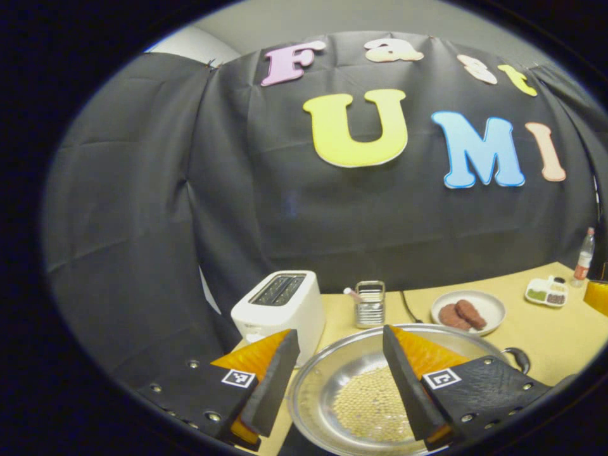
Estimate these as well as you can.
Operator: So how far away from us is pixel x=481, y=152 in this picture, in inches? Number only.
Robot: 17.5
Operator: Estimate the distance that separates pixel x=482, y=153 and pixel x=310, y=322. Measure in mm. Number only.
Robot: 790
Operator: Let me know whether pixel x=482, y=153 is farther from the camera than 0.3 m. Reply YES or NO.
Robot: YES
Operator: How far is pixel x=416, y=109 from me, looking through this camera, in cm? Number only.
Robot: 49.5
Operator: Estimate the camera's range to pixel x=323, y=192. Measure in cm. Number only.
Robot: 62.9
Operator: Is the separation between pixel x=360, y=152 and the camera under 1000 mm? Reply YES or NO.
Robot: YES
